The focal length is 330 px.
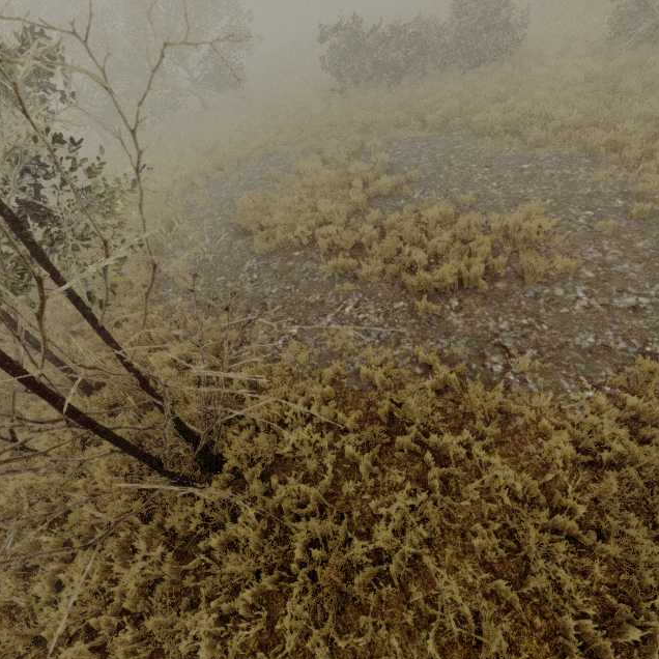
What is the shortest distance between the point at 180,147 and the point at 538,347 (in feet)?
71.1

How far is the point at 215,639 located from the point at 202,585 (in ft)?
2.02

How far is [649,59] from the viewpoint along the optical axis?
38.6ft

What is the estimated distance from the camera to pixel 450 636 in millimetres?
3279

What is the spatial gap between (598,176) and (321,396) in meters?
8.81

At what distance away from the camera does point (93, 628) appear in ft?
13.1

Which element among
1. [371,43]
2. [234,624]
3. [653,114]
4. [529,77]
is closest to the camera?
[234,624]

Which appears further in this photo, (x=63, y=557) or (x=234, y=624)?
(x=63, y=557)

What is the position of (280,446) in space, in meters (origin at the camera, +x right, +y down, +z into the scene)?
(-0.70, 1.66, 4.71)

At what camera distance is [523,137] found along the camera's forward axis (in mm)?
10939

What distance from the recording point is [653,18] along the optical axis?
43.0 ft

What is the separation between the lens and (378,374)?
520 centimetres

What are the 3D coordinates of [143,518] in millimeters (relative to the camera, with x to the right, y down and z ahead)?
(-2623, 2667, 4659)

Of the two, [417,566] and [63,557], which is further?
[63,557]

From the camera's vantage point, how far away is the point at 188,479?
4.43 meters

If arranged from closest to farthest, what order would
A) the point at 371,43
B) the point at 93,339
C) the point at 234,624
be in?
the point at 234,624
the point at 93,339
the point at 371,43

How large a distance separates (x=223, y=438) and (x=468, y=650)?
12.7 ft

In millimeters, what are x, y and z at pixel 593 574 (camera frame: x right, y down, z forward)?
(2667, 2479, 3354)

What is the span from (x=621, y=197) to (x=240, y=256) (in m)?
9.47

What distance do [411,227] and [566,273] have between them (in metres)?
3.29

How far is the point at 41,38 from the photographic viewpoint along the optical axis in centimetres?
687

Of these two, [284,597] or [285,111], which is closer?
[284,597]

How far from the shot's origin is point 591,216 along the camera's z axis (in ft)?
24.1
